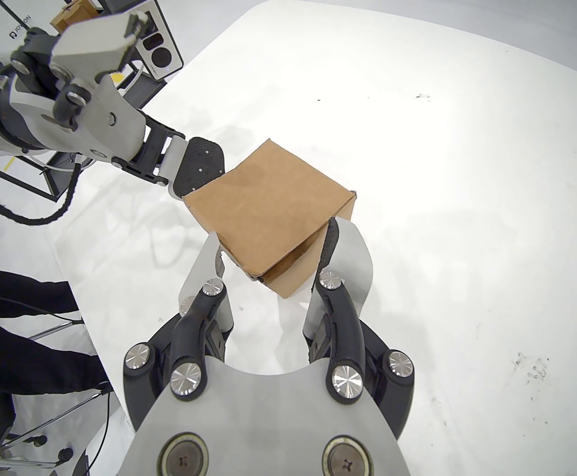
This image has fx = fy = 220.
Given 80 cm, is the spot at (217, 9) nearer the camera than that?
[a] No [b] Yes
[a] No
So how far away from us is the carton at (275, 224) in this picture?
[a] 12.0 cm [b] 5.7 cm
[a] 12.0 cm
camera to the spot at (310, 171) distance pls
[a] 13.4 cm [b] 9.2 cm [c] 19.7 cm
[a] 13.4 cm
